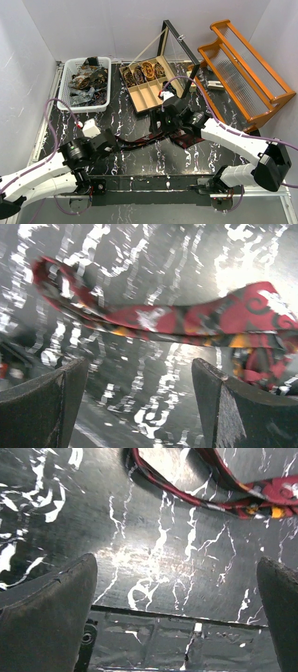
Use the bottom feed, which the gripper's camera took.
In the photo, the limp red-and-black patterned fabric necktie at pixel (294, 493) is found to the right of the gripper.
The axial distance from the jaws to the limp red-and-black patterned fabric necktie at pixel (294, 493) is 146 millimetres.
